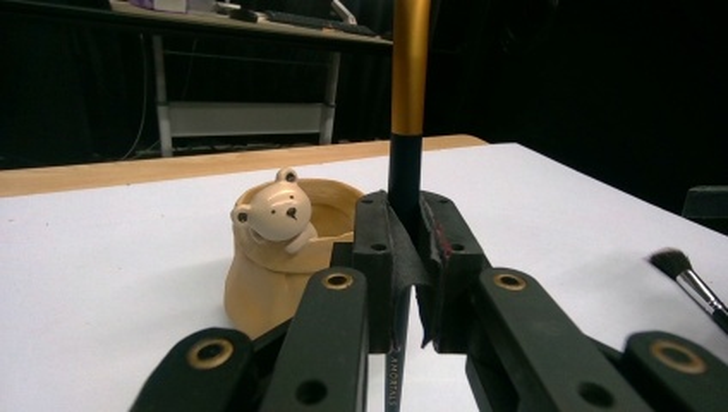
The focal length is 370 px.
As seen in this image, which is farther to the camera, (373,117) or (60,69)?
(373,117)

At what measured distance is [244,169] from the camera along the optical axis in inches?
17.33

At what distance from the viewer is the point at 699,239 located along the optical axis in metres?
0.434

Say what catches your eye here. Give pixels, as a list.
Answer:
- brush (409, 103)

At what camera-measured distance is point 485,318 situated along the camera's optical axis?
6.8cm

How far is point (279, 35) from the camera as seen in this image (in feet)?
3.546

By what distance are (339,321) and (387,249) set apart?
22mm

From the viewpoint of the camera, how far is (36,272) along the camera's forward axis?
23.2 centimetres

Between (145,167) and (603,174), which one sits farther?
(603,174)

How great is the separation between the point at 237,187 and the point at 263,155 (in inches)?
5.33

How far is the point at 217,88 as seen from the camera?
155.2 centimetres

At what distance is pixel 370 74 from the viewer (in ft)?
7.267

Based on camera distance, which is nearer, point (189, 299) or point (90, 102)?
point (189, 299)

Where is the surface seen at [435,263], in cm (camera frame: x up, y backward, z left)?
(-1.2, -8.1, -1.5)

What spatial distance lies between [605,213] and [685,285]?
5.60 inches

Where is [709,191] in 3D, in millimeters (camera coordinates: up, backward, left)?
(11, -270, -252)

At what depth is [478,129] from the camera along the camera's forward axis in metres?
1.620

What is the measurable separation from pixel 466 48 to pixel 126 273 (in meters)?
1.474
